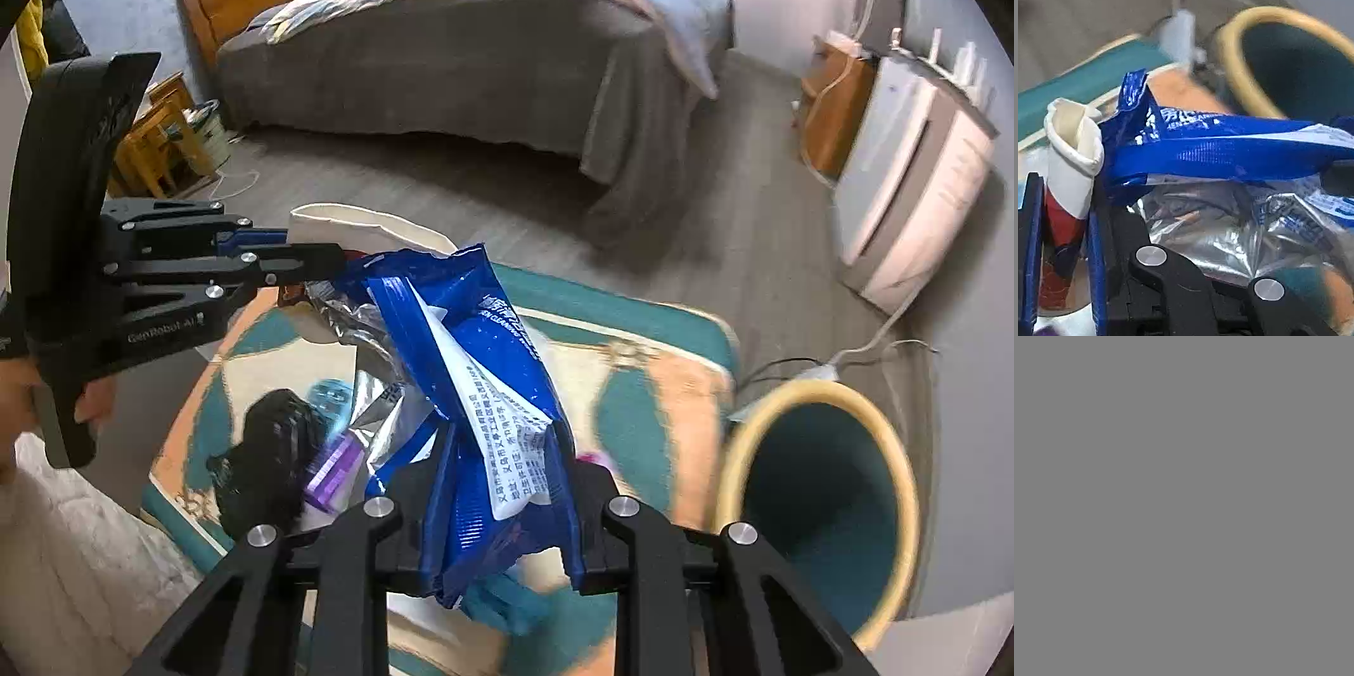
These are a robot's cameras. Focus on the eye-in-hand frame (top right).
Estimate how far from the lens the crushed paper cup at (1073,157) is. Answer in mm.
95 millimetres.

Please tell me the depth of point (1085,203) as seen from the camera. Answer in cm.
9.8 centimetres.

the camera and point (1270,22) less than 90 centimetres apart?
Yep.

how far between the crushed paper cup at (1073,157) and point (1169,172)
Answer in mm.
50 millimetres.

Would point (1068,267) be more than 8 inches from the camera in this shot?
Nope.

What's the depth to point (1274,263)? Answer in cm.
16.4 centimetres.

